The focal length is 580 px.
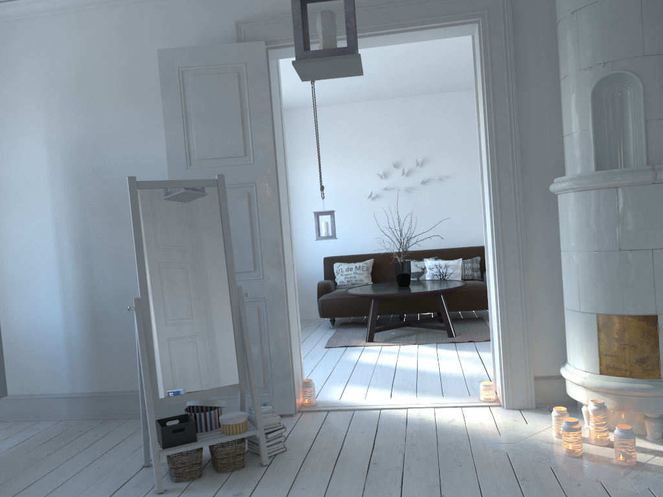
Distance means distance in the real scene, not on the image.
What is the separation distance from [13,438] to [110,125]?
209 cm

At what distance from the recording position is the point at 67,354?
3950 millimetres

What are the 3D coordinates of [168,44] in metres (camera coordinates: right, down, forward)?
(-1.05, -1.32, 3.76)

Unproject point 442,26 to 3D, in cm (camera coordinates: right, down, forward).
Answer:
(67, -133, 348)

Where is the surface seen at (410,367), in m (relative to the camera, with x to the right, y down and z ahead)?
(0.65, 0.97, 4.69)

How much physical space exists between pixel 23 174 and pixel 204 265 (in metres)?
1.85

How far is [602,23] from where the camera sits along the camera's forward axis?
286cm

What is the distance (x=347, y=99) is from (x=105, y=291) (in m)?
4.46

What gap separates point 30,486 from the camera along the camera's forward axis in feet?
9.34

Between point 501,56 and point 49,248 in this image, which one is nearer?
point 501,56

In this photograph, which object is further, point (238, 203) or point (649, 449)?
point (238, 203)

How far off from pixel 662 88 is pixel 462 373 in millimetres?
2417

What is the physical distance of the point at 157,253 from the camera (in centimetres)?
287

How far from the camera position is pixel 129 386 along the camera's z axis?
3.89 metres

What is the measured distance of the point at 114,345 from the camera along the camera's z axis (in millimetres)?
3898

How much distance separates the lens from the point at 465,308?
647cm

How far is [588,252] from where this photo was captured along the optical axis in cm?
294

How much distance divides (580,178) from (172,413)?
9.48 feet

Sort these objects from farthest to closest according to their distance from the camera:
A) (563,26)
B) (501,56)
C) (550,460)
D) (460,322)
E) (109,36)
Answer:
(460,322) → (109,36) → (501,56) → (563,26) → (550,460)

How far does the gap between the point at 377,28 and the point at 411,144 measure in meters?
4.03

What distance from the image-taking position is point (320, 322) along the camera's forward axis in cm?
743

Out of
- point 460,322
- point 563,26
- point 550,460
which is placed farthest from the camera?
point 460,322

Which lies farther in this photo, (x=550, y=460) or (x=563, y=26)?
(x=563, y=26)
